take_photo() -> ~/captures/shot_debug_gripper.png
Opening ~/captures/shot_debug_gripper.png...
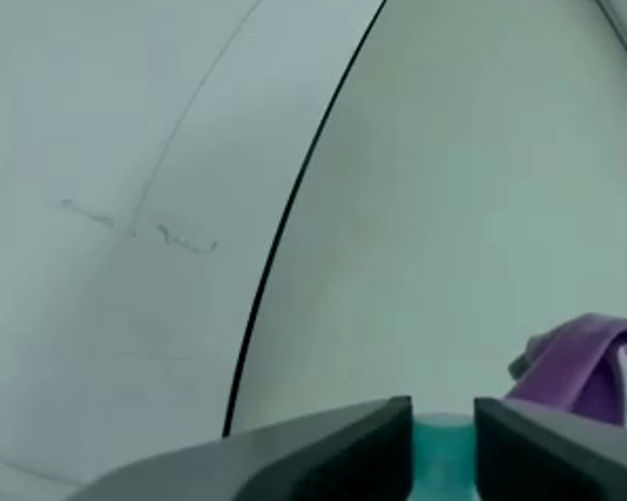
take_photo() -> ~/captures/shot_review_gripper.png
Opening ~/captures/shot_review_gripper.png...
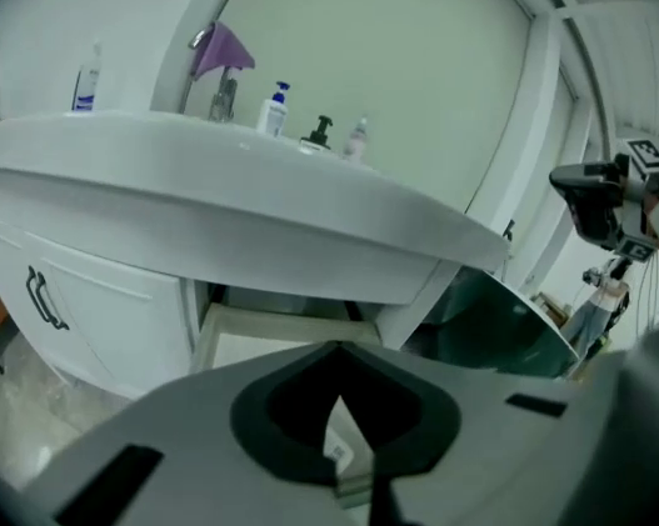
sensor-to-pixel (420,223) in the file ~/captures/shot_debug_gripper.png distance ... 49.3 centimetres
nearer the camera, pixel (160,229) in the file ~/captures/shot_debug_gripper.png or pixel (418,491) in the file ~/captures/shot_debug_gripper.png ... Pixel (418,491) in the file ~/captures/shot_debug_gripper.png
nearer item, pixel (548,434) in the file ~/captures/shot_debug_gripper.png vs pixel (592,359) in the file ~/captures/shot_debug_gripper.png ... Pixel (548,434) in the file ~/captures/shot_debug_gripper.png
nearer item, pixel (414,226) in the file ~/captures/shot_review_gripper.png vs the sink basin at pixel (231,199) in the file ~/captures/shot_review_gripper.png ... The sink basin at pixel (231,199) in the file ~/captures/shot_review_gripper.png
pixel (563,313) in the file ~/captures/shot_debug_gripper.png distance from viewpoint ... 62.3 centimetres
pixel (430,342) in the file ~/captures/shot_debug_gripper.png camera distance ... 49.6 centimetres
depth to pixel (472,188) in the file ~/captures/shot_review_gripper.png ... 91.1 centimetres
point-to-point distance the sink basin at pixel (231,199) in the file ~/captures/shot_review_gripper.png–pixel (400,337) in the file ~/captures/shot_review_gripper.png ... 30.9 centimetres
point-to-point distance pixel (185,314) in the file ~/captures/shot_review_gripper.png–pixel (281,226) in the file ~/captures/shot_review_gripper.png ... 16.4 centimetres
